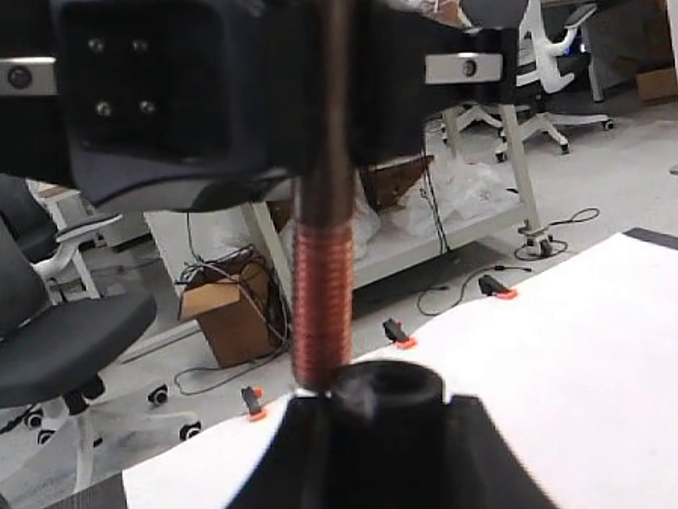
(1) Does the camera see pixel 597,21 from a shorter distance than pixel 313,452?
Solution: No.
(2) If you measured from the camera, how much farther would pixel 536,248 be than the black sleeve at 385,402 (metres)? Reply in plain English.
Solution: Pixel 536,248 is 2.75 m farther back.
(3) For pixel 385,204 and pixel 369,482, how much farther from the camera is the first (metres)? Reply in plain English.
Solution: About 3.01 m further away.
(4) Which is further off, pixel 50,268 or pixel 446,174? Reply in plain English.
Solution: pixel 446,174
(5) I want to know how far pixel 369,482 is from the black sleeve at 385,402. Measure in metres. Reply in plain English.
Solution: That's roughly 0.01 m.
